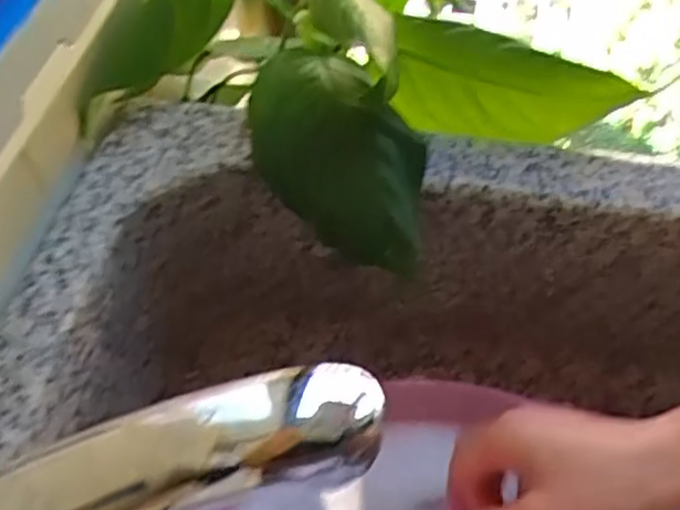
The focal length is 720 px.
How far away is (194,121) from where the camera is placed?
43.7cm

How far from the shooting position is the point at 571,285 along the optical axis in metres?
0.452

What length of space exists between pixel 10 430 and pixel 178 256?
6.45 inches

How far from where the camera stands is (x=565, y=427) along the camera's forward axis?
35.1cm

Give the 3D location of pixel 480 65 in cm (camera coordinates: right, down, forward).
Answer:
(8.2, -11.1, 42.1)

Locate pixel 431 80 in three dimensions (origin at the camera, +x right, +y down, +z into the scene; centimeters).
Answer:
(5.5, -10.5, 43.1)

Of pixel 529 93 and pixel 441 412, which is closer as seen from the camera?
pixel 529 93

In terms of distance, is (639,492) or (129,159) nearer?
(639,492)

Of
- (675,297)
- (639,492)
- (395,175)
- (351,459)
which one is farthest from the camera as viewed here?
(675,297)

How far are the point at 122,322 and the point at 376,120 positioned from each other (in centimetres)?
18.9

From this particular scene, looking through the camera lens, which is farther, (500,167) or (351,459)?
(500,167)

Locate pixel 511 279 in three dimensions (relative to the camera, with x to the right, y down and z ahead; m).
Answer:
(0.108, 0.015, 0.458)

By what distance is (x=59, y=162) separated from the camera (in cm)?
41.2

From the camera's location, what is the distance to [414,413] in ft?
1.527

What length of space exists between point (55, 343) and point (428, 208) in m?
0.213

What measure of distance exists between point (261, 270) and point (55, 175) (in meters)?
0.150

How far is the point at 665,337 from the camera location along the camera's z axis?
0.472 m

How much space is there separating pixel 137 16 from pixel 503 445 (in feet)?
1.065

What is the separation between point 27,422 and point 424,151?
0.812 ft

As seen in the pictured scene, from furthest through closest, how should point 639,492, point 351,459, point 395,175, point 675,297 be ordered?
point 675,297, point 395,175, point 639,492, point 351,459

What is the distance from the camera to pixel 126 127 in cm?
44.2

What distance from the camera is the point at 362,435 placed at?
0.173 meters

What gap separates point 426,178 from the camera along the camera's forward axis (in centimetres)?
41.0
